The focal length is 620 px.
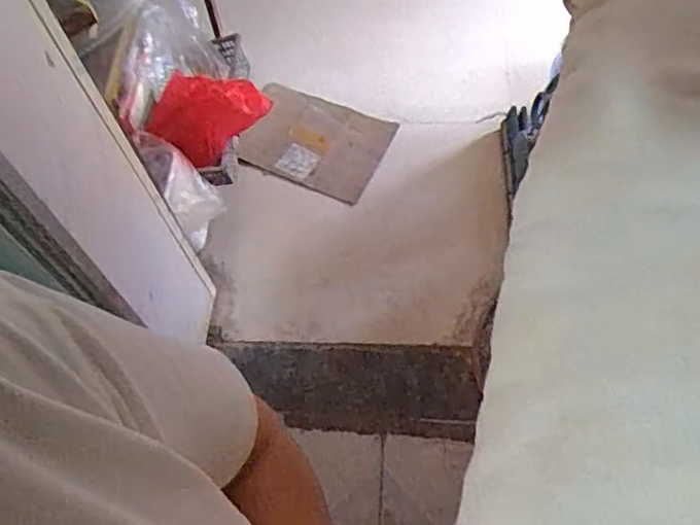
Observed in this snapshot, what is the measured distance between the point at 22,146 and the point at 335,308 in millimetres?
842

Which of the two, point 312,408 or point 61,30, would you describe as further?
point 312,408

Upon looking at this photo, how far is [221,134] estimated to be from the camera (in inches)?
57.54

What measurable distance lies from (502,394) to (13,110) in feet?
3.025

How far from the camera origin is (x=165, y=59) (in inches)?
62.54

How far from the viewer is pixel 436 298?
1.559m

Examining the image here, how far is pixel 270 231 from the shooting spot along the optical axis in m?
1.674

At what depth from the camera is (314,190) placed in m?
1.746

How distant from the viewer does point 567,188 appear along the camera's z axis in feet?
0.817

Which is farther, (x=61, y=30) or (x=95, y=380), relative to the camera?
(x=61, y=30)

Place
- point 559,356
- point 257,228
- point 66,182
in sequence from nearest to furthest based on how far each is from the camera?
point 559,356, point 66,182, point 257,228

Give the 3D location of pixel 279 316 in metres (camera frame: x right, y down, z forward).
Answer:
(-0.177, 0.136, 1.566)

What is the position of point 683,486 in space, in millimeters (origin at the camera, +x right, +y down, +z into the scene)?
(91, 61, 171)

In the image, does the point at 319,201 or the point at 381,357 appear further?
the point at 319,201

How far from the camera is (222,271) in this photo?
1.634m

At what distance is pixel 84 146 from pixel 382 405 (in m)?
0.856

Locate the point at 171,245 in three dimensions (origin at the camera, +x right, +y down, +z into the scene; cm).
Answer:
(-37.0, -3.5, 129.4)

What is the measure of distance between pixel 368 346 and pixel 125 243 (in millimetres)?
644

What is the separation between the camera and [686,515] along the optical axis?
0.544ft

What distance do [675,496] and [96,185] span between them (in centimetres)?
104.9

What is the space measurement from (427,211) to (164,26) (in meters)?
0.819

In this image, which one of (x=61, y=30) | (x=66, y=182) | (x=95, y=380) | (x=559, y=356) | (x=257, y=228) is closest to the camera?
(x=559, y=356)

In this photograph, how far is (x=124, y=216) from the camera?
1141 mm
